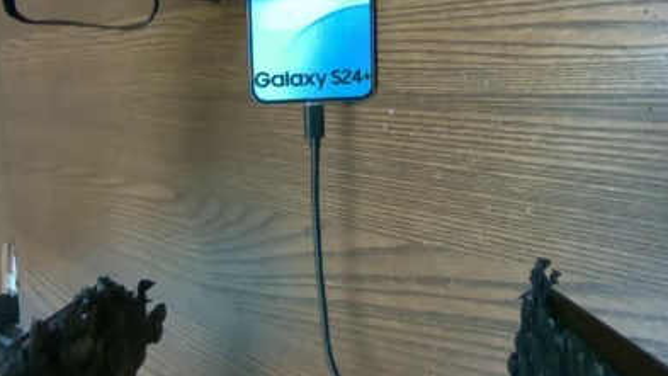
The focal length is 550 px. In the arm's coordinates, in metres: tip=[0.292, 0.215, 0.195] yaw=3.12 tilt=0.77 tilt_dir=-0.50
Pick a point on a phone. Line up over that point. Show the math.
Phone: pixel (310, 11)
Where the gripper would land: (630, 155)
Offset right in the image ≈ -0.171 m
Offset up in the image ≈ 0.069 m
Image right, in the arm's axes = (cos(yaw), sin(yaw)) = (cos(3.12), sin(3.12)) = (-1.000, 0.022)
Image up, in the arm's axes = (-sin(yaw), cos(yaw)) = (-0.022, -1.000)
Move = offset right × image right + offset up × image up = -0.171 × (-1.000, 0.022) + 0.069 × (-0.022, -1.000) = (0.169, -0.073) m
Goal = tip + move = (0.292, 0.215) + (0.169, -0.073) = (0.461, 0.142) m
Length of the move = √(0.169² + (-0.073)²) = 0.184 m
Lined up before moving (within 0.02 m)? 0.184 ≥ 0.02, so no
